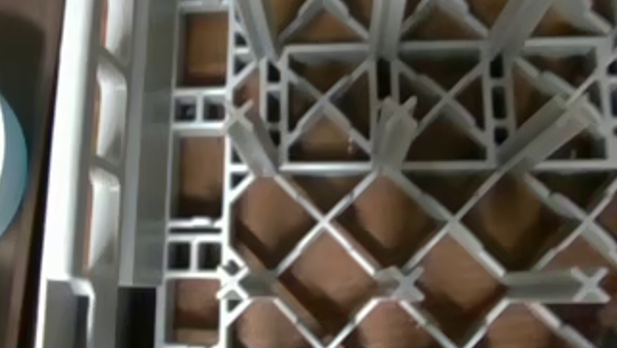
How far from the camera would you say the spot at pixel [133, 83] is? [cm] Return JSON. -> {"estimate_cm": 24.5}
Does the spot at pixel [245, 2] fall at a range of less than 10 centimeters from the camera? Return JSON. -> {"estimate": false}
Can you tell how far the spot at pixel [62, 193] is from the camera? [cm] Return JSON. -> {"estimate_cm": 19.3}
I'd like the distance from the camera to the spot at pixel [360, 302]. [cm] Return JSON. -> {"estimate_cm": 28.2}
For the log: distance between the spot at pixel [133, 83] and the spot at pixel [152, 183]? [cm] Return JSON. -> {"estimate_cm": 4.2}
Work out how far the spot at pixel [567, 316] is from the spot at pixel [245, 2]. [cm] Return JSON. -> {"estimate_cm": 18.9}
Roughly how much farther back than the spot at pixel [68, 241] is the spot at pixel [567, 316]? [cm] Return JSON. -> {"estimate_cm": 8.2}
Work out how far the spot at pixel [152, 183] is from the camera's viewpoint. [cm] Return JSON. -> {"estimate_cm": 25.8}
